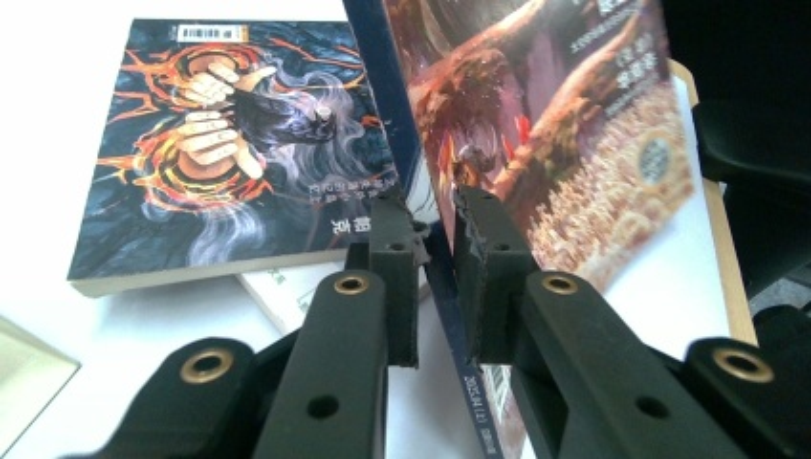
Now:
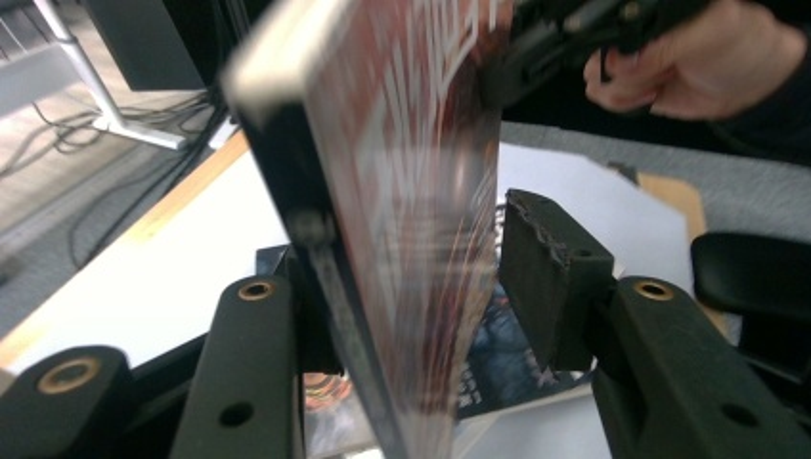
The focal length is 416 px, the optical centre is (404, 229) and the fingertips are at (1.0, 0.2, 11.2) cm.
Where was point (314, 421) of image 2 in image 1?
[199, 224]
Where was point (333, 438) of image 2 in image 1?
[229, 246]
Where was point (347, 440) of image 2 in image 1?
[249, 251]
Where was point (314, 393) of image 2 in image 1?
[204, 188]
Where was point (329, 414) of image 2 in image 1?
[226, 216]
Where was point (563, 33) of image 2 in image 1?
out of view
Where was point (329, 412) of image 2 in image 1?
[226, 213]
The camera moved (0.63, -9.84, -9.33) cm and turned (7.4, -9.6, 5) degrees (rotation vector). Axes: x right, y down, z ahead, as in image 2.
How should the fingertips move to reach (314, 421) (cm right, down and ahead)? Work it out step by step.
Match in image 1: (199, 224)
Lens distortion: small
With the camera's turn undone = (199, 224) rotated by (-7.4, 9.6, -5) degrees = (281, 291)
Parallax in y = 291 - 421 = -130 px
Pixels from centre = 291 - 229 = 62 px
Depth = (focal length * move down - pixels from centre * move ahead) / parallax = (416 * (-9.84) - 62 * (-9.33)) / (-130) = (-4093.44 - (-578.46)) / (-130) = -3514.98 / (-130) = 27.0 cm
Right of the camera ~ -5.9 cm
Down from the camera ~ 12.6 cm
Offset = (right, down, depth) - fingertips = (-5.9, 12.6, 27.0) - (1.0, 0.2, 11.2) = (-6.9, 12.4, 15.8) cm
Between the fingers? no
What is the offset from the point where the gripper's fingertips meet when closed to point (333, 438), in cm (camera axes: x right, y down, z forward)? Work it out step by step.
Match in image 1: (229, 246)
Lens distortion: small
With the camera's turn undone = (229, 246) rotated by (-7.4, 9.6, -5) degrees = (309, 310)
Parallax in y = 310 - 438 = -128 px
Pixels from centre = 310 - 229 = 81 px
Depth = (focal length * move down - pixels from centre * move ahead) / parallax = (416 * (-9.84) - 81 * (-9.33)) / (-128) = (-4093.44 - (-755.73)) / (-128) = -3337.71 / (-128) = 26.1 cm
Right of the camera ~ -4.5 cm
Down from the camera ~ 13.3 cm
Offset = (right, down, depth) - fingertips = (-4.5, 13.3, 26.1) - (1.0, 0.2, 11.2) = (-5.5, 13.1, 14.9) cm
Between the fingers? no
